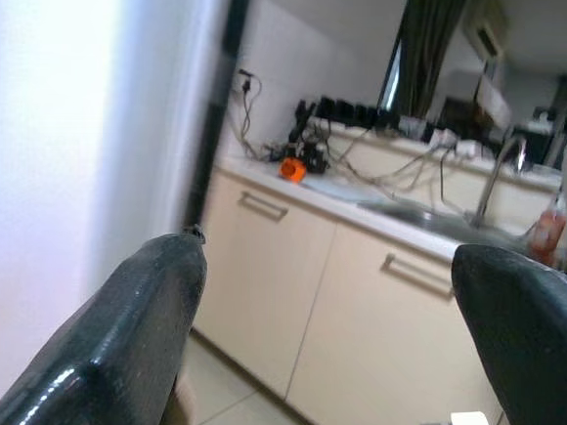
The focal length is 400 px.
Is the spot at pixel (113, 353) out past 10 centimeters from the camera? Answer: no
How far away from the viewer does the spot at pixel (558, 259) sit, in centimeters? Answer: It's 92.3 centimeters away.
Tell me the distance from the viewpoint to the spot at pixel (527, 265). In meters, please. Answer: Somewhere near 0.077 meters.
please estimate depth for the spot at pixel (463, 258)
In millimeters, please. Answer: The depth is 97 millimeters.
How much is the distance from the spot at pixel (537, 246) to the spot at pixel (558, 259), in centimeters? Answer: Around 5.4 centimeters, point to point.
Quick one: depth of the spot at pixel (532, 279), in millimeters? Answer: The camera is 72 millimeters from the spot at pixel (532, 279).
